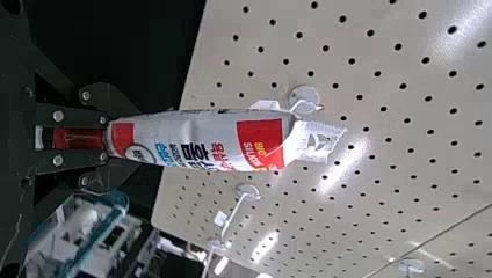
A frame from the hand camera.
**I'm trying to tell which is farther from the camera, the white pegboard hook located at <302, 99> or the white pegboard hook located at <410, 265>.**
white pegboard hook located at <410, 265>

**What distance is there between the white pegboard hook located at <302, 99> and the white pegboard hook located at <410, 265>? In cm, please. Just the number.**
33.3

